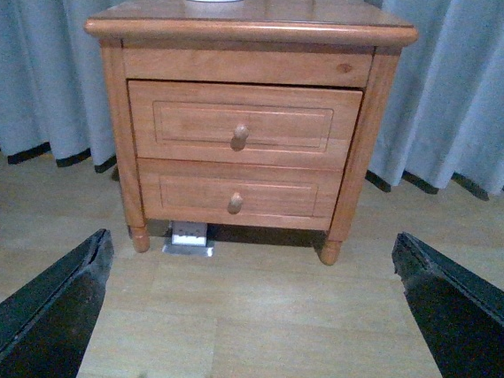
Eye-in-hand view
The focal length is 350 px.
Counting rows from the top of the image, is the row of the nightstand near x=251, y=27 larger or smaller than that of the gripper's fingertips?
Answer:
smaller
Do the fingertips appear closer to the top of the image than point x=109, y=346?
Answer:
yes
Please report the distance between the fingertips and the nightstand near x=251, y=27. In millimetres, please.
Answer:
418 millimetres
